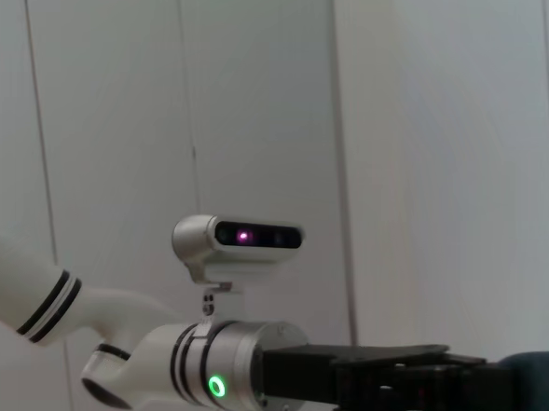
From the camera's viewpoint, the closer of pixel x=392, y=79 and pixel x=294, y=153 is pixel x=392, y=79.
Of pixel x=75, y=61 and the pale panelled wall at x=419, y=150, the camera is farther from pixel x=75, y=61.
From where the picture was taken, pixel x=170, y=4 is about 56 in away.
